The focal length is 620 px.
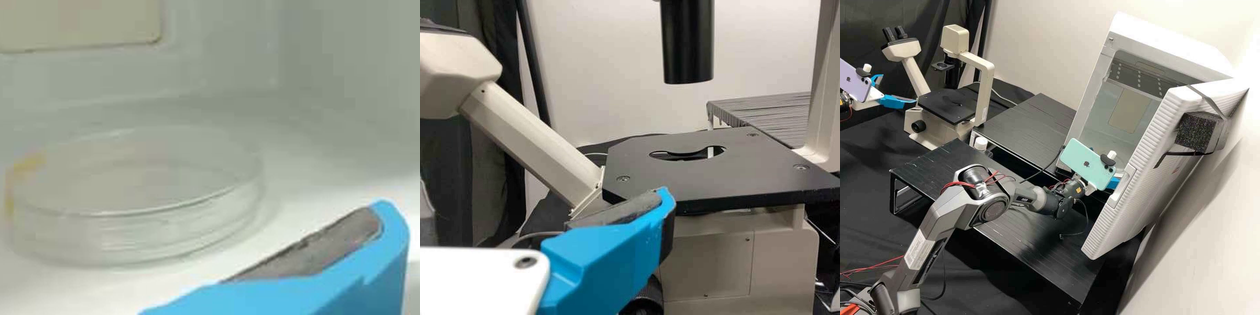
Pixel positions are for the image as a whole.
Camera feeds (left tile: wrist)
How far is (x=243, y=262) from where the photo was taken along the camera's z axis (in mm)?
209

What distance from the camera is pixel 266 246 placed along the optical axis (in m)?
0.217

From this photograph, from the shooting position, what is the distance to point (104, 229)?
0.212 meters

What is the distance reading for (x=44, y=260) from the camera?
22.4 centimetres

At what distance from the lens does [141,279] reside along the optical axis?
20.5 centimetres

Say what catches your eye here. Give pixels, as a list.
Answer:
- clear petri dish (135, 201)

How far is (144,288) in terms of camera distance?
200 millimetres
